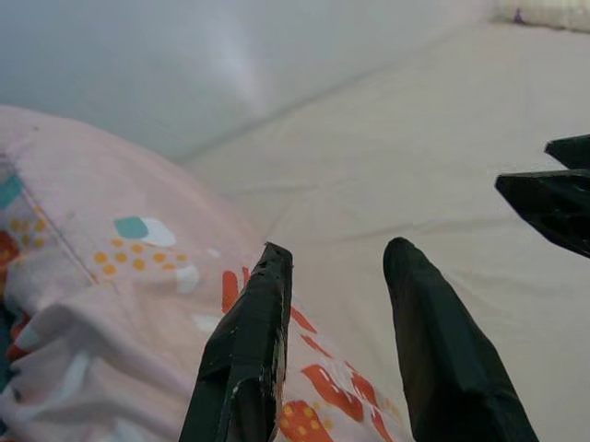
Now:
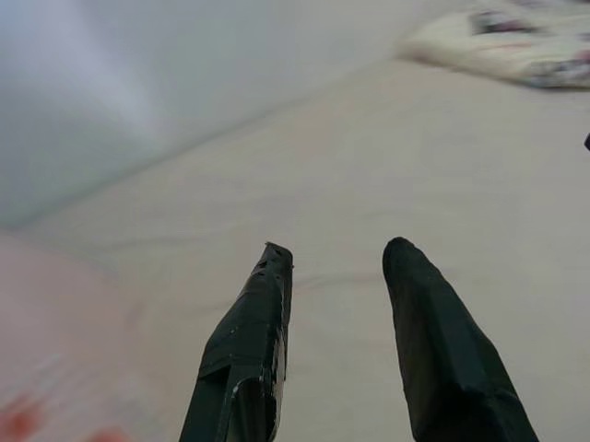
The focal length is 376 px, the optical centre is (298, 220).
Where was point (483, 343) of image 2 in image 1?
on the gripper
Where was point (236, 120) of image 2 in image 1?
[331, 85]
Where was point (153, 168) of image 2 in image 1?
[256, 131]
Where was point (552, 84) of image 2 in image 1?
out of view
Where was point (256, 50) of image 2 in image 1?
[354, 14]
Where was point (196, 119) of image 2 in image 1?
[295, 84]
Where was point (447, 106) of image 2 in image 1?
[551, 65]
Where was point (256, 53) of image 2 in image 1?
[354, 18]
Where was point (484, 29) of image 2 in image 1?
out of view
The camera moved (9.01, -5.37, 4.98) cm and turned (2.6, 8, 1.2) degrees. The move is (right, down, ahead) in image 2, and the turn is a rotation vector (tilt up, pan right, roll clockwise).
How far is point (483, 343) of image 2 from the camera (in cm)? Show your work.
Same point in image 1: it moves with the camera, so can't triangulate
Depth ≈ 6.7 cm
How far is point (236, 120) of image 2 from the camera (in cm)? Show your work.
Same point in image 1: (331, 85)
Lens distortion: small
Without the rotation = (331, 85) rotated by (-2.6, -8, -1.2) degrees = (276, 104)
Shift in x = 276 - 236 = 40 px
Pixels from centre = 276 - 298 = -22 px
Depth = (focal length × move right - pixels from centre × move ahead) / shift = (376 × 9.01 - (-22) × 4.98) / 40 = (3387.76 - (-109.56)) / 40 = 3497.32 / 40 = 87.4 cm
